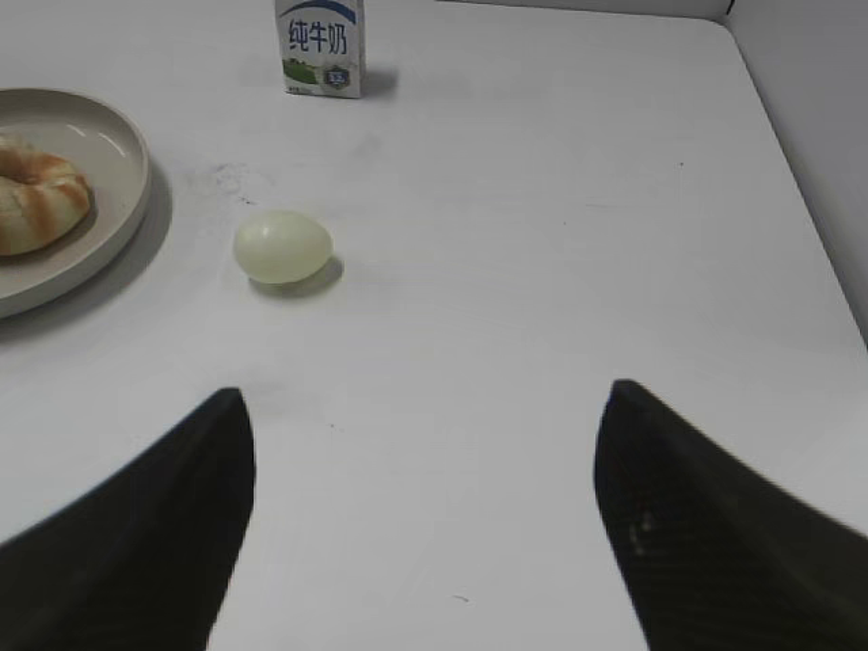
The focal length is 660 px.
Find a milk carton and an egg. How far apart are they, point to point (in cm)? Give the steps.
Milk carton: at (322, 45), depth ~ 51.3 cm
Egg: at (282, 247), depth ~ 36.9 cm
Gap in the image plane ~ 16.6 cm
Depth gap = 51.3 - 36.9 = 14.4 cm
Distance = sqrt(gap in the image plane**2 + depth gap**2) = sqrt(16.6**2 + 14.4**2) = 22.0 cm
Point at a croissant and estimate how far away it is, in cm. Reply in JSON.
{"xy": [34, 204], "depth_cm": 39.8}
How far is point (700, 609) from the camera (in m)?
0.08
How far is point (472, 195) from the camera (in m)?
0.47
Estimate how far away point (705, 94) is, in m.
0.55
